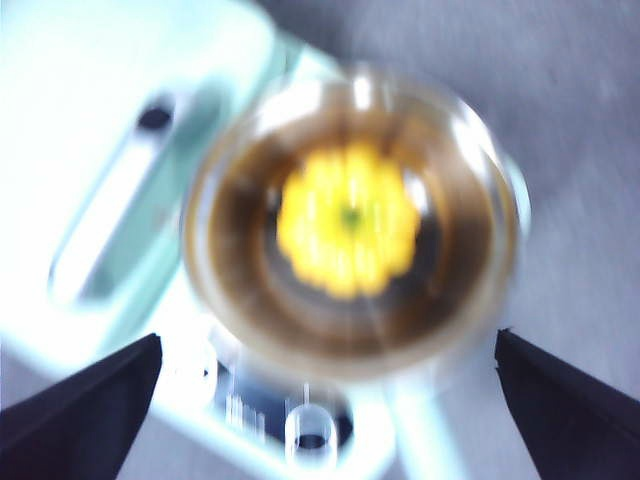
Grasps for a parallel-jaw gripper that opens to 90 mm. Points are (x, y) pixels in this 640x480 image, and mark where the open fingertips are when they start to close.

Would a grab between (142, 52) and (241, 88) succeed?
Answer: No

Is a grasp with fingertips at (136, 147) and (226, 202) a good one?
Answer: No

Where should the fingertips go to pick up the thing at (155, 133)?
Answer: [[90, 168], [182, 216]]

